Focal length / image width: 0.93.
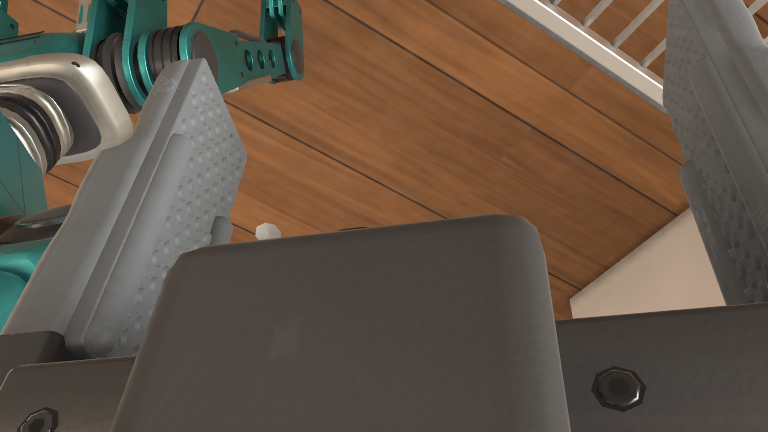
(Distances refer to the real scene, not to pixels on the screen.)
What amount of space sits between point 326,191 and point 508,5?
4.289 ft

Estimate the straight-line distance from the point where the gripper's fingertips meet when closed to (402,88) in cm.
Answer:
153.0

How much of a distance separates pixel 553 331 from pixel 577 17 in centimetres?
158.2

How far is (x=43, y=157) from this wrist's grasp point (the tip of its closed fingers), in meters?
0.643

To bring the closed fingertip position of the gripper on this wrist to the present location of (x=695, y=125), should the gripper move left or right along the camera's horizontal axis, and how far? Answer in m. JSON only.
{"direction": "right", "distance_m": 0.044}

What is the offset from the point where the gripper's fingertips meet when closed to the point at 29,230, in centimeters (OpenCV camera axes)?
(-22.2, 3.9, 27.2)

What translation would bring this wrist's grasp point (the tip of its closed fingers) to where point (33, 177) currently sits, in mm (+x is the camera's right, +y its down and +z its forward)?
(-325, -5, 489)

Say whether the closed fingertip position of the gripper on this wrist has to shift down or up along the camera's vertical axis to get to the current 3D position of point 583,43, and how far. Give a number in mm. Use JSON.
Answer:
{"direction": "up", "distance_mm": 118}

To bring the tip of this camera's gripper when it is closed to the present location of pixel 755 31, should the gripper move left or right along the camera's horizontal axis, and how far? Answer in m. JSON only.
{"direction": "right", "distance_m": 0.051}

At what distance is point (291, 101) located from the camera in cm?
170.3

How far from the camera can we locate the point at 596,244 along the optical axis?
6.438ft

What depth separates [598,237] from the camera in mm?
1944

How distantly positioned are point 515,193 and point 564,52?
0.414 meters

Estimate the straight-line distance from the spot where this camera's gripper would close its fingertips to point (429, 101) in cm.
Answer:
154.8

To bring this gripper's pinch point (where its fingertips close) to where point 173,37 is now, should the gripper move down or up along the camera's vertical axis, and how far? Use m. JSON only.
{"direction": "up", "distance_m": 0.157}

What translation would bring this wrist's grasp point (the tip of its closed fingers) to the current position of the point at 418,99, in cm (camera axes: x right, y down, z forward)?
(7.0, -24.2, 152.4)

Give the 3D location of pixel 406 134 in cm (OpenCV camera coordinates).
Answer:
(5.5, -19.8, 174.9)

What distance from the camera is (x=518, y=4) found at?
0.595 meters

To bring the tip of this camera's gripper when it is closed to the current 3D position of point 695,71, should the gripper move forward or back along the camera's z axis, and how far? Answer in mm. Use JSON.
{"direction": "back", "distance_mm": 38}

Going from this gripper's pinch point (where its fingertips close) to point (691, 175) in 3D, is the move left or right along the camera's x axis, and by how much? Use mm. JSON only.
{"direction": "right", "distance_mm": 45}
